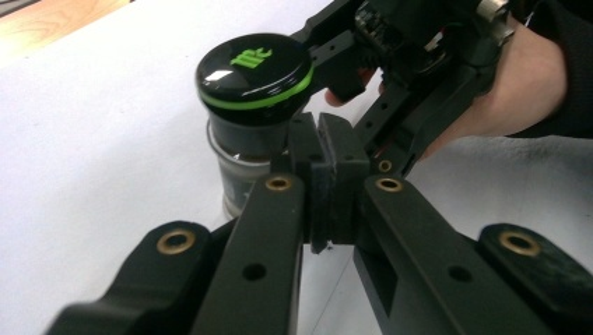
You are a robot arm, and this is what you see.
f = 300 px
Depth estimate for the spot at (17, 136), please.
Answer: 202 mm
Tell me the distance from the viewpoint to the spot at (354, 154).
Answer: 86 mm
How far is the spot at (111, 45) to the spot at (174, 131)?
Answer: 115 mm
